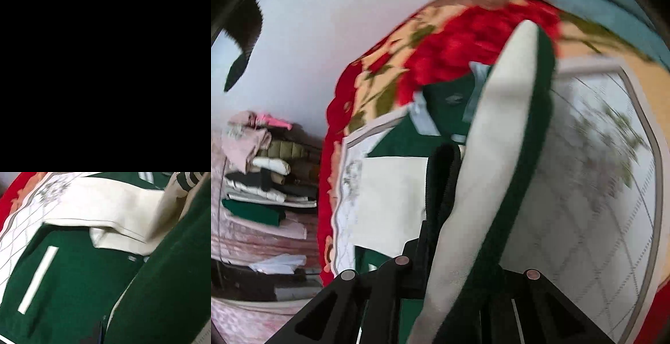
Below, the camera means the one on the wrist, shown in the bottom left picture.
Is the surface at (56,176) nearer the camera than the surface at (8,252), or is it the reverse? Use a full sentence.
In this photo, of the surface at (56,176) and the surface at (8,252), the one closer to the camera is the surface at (8,252).
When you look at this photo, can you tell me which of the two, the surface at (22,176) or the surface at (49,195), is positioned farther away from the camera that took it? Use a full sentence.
Between the surface at (49,195) and the surface at (22,176), the one that lies farther from the camera is the surface at (22,176).
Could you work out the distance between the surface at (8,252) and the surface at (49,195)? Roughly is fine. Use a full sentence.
The vector from the surface at (8,252) to the surface at (49,195) has a length of 9 inches.
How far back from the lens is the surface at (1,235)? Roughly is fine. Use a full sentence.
The z-distance from the camera to the surface at (1,235) is 18 inches.
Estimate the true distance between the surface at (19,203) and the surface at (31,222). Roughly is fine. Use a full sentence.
distance from the surface at (19,203) to the surface at (31,222) is roughly 7 inches
